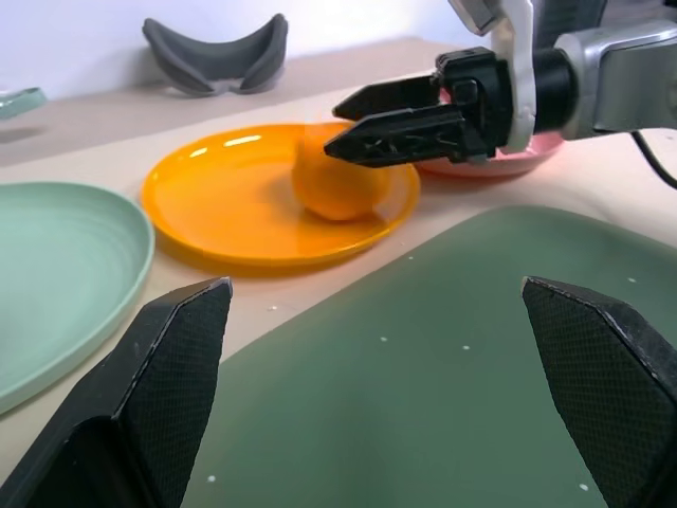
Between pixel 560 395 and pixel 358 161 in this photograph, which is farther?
pixel 358 161

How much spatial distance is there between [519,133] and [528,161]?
10.5cm

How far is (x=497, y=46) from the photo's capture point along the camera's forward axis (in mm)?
233

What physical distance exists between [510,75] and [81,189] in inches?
11.24

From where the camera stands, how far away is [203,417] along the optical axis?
8.0 cm

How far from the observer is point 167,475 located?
2.57 inches

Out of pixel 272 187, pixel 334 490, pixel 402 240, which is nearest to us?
pixel 334 490

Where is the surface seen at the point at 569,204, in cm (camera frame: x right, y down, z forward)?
(17.7, -3.9, 31.8)

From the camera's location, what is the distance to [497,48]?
23.3cm

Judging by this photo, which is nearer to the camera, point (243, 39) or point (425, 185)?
point (425, 185)

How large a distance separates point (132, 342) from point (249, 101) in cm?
50.7

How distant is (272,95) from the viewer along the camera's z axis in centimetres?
53.8

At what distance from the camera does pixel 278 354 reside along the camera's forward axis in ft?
0.654

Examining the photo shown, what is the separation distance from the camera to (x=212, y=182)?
0.330 m

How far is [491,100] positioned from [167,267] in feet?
0.692

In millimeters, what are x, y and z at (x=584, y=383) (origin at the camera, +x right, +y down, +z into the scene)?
(46, 24, 78)

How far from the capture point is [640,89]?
0.229 m

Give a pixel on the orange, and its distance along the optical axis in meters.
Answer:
(339, 179), 0.262 meters
